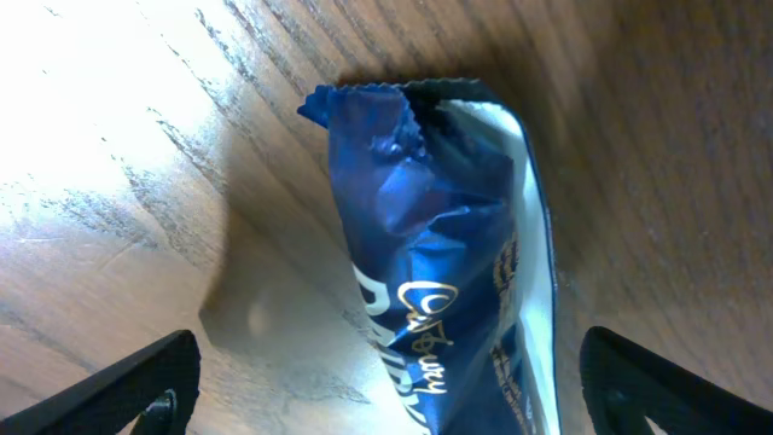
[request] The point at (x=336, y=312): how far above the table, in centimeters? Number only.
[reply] 0.0
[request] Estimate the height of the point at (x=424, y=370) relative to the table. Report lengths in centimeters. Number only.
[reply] 2.5
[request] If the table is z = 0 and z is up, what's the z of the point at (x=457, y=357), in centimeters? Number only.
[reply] 2.4
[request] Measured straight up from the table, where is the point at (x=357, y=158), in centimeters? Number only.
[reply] 1.9
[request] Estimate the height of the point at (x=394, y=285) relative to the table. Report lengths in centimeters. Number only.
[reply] 2.6
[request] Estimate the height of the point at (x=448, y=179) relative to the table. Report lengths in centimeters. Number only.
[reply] 2.5
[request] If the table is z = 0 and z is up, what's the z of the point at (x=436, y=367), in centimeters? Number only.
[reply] 2.5
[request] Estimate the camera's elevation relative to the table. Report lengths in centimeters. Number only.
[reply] 7.0
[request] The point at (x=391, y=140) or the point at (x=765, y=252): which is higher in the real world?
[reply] point at (x=391, y=140)
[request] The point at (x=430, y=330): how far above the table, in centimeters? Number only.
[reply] 2.5
